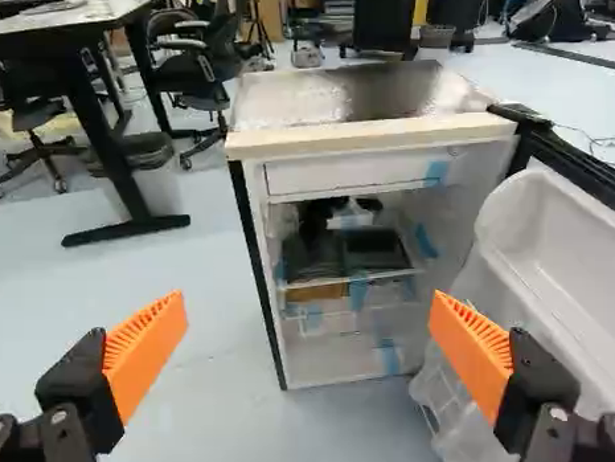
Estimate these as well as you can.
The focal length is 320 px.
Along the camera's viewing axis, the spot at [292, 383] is 88 centimeters out.
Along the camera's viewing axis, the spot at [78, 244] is 140 centimeters out.
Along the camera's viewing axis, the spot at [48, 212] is 160 centimeters out.
